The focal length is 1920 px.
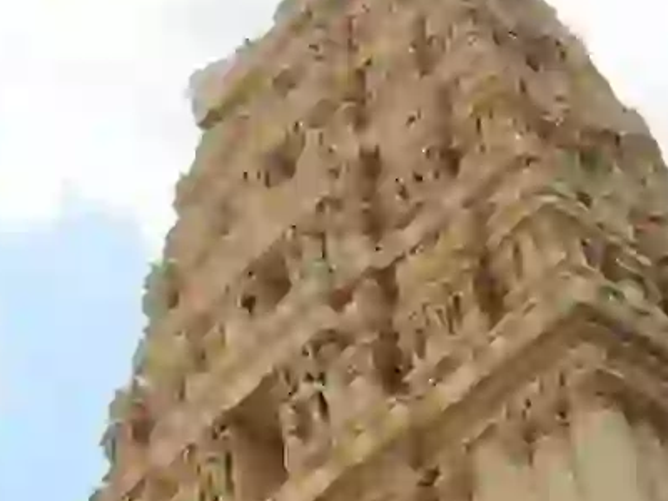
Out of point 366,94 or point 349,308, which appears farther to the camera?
point 366,94

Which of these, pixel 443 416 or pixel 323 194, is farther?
pixel 323 194

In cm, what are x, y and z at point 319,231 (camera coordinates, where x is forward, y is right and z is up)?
(1834, -13, 18)

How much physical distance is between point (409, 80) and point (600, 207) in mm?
3957

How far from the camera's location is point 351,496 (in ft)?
48.6

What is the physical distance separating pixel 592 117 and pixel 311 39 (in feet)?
16.7

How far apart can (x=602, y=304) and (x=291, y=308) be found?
425cm

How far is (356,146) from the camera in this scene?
19.1m

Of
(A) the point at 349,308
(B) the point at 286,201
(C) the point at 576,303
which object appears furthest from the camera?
(B) the point at 286,201

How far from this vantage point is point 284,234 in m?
19.0

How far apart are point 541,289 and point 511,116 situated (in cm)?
334

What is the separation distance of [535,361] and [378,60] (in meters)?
7.20

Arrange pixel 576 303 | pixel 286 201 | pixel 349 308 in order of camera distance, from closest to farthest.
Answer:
pixel 576 303 → pixel 349 308 → pixel 286 201

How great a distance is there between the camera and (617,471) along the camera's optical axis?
12.6 metres

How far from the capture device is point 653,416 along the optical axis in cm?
1364

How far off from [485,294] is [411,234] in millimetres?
1605

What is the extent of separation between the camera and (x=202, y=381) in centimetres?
1800

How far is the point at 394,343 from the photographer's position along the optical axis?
632 inches

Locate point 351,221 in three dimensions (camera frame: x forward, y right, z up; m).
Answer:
(17.97, 0.17, 0.27)

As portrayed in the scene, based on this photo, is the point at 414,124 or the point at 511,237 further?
the point at 414,124

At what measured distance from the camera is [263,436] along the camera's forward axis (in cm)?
1727

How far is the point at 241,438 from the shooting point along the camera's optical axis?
56.2 ft

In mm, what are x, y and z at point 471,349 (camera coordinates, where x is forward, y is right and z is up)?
(14613, 1042, -754)
